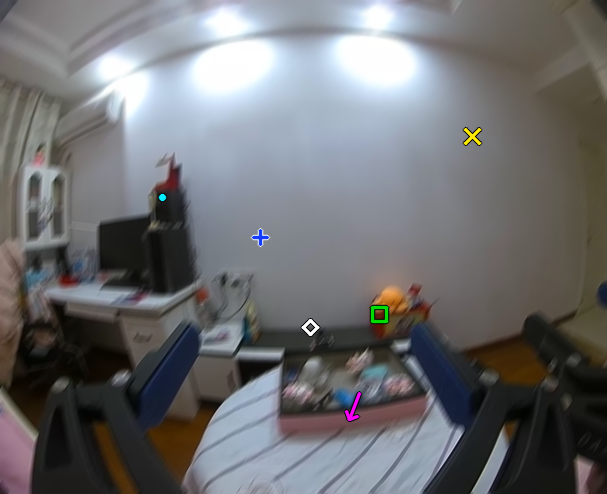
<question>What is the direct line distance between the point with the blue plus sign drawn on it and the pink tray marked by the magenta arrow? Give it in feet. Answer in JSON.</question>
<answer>{"answer_ft": 4.2}</answer>
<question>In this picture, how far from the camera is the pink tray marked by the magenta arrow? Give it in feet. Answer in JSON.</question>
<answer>{"answer_ft": 1.2}</answer>
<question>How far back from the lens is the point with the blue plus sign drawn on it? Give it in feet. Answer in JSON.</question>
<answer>{"answer_ft": 5.0}</answer>
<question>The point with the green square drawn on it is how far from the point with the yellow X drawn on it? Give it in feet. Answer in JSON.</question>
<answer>{"answer_ft": 4.8}</answer>
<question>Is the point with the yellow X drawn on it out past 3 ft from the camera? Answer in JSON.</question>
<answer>{"answer": true}</answer>
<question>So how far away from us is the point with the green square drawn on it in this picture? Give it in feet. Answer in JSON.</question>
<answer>{"answer_ft": 4.6}</answer>
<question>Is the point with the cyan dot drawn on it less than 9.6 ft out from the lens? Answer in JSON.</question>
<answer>{"answer": true}</answer>
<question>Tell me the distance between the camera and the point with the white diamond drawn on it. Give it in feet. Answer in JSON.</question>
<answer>{"answer_ft": 5.2}</answer>
